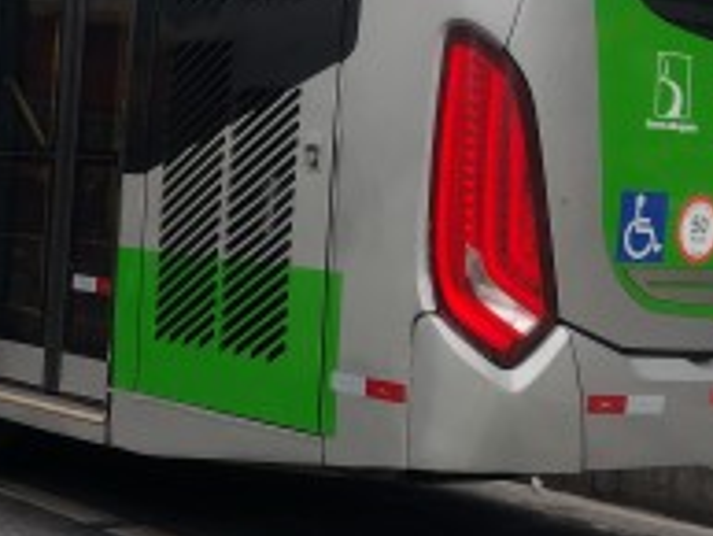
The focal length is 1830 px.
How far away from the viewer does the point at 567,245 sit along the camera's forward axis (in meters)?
5.37

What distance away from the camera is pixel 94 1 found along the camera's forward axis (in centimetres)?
652

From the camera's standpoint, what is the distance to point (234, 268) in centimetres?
576

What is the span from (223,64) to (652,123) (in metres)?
1.32

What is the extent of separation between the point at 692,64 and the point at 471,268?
102 centimetres

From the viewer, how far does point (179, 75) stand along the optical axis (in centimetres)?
601

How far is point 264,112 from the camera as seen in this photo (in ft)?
18.7

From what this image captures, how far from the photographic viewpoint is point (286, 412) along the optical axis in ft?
18.3

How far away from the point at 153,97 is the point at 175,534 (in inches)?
71.1

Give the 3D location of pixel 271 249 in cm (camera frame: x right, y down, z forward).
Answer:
(-26, -6, 564)

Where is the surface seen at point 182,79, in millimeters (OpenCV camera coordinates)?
(-565, -617, 5992)

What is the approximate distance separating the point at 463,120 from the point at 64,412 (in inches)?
80.2

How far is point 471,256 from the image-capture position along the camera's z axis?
17.2ft

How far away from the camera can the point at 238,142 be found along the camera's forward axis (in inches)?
228

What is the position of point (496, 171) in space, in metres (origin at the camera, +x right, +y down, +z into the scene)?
(0.39, -0.27, 5.23)

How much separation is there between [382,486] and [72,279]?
223 cm

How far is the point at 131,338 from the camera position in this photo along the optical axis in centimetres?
615
